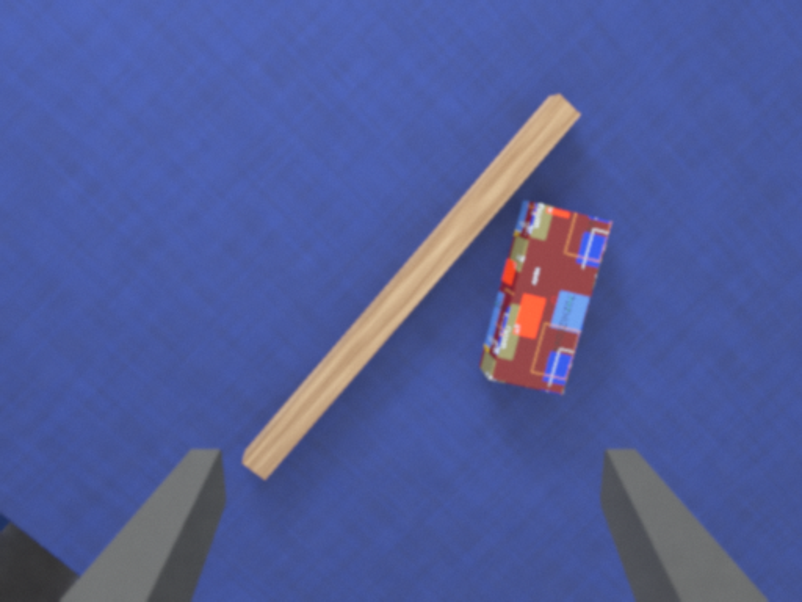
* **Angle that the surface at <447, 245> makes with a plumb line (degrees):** 90
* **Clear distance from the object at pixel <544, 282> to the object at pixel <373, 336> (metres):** 0.012
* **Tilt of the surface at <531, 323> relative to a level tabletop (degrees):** 0
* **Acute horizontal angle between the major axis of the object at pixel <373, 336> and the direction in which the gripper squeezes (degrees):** 49
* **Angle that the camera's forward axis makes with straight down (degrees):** 12
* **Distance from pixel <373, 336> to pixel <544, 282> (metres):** 0.099
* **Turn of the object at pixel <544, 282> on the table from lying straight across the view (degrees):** 76
